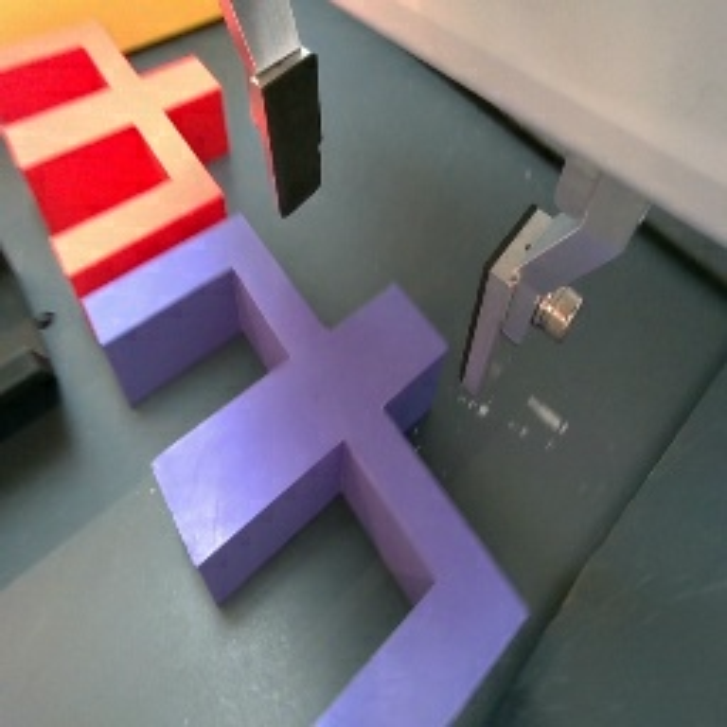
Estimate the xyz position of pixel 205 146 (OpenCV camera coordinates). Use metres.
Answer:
(-0.084, -0.092, 0.249)

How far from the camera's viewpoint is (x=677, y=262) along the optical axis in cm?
23.9

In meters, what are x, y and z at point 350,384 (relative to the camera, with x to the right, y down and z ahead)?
(-0.002, 0.006, 0.152)

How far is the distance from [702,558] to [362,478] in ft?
0.346

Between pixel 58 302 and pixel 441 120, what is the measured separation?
0.766 ft

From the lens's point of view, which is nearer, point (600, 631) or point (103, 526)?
point (600, 631)

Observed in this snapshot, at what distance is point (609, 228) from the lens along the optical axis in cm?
8.8

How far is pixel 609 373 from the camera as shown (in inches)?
7.92

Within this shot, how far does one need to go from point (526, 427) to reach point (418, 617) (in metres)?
0.091

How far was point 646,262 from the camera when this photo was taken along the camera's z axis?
0.237 metres

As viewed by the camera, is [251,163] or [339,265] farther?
[251,163]

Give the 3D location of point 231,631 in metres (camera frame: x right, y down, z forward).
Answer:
(-0.040, 0.065, 0.142)

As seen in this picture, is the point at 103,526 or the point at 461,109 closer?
the point at 103,526

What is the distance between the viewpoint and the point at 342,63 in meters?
0.317

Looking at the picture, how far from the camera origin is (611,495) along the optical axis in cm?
17.3

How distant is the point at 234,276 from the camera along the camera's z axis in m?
0.177

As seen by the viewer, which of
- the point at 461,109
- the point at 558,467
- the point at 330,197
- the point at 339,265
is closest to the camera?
the point at 558,467

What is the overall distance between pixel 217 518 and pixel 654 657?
0.408 feet

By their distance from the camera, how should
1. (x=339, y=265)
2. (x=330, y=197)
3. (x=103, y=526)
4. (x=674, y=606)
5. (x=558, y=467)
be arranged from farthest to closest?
(x=330, y=197) > (x=339, y=265) > (x=558, y=467) > (x=103, y=526) > (x=674, y=606)

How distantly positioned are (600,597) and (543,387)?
74 mm

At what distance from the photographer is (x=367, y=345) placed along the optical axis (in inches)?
6.35

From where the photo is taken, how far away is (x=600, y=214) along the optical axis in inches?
3.45

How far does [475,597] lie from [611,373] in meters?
0.124
